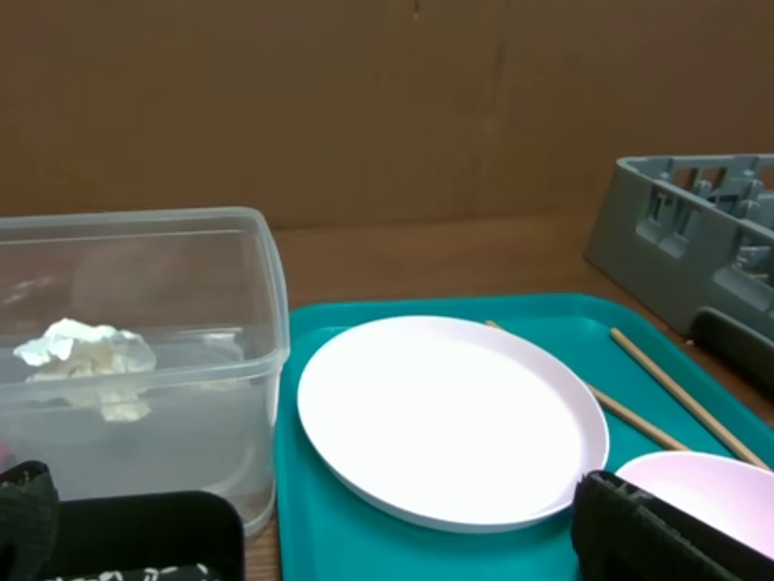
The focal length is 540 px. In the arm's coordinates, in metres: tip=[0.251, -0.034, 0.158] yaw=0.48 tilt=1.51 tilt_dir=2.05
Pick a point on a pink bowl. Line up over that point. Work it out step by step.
Pink bowl: pixel (736, 496)
Where the gripper would land: below the picture
Error right in the picture ≈ 0.206 m
Error up in the picture ≈ 0.112 m
Picture right, in the arm's axes = (cos(yaw), sin(yaw)) = (cos(0.48), sin(0.48)) = (0.887, 0.462)
Picture up, in the arm's axes = (-sin(yaw), cos(yaw)) = (-0.462, 0.887)
Move = error right × picture right + error up × picture up = 0.206 × (0.887, 0.462) + 0.112 × (-0.462, 0.887) = (0.131, 0.195) m
New position = tip + move = (0.251, -0.034) + (0.131, 0.195) = (0.382, 0.161) m
Length of the move = √(0.131² + 0.195²) = 0.235 m
Already lined up (within 0.02 m)? 0.235 ≥ 0.02, so no
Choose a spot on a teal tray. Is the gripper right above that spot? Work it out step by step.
Teal tray: pixel (362, 556)
Where the gripper would land: below the picture
Error right in the picture ≈ 0.027 m
Error up in the picture ≈ 0.103 m
Picture right, in the arm's axes = (cos(yaw), sin(yaw)) = (cos(0.48), sin(0.48)) = (0.887, 0.462)
Picture up, in the arm's axes = (-sin(yaw), cos(yaw)) = (-0.462, 0.887)
Move = error right × picture right + error up × picture up = 0.027 × (0.887, 0.462) + 0.103 × (-0.462, 0.887) = (-0.024, 0.104) m
New position = tip + move = (0.251, -0.034) + (-0.024, 0.104) = (0.227, 0.070) m
Length of the move = √((-0.024)² + 0.104²) = 0.107 m
Lined up (within 0.02 m)? 0.107 ≥ 0.02, so no
